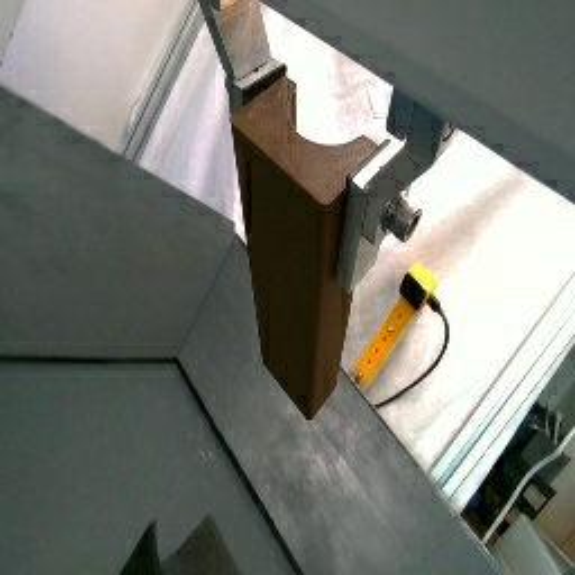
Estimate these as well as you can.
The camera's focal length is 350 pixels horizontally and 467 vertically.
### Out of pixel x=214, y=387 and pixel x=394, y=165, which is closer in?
pixel x=394, y=165

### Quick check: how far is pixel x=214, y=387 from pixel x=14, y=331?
roughly 25.9 cm

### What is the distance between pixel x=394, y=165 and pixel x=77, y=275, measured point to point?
roughly 41.5 cm

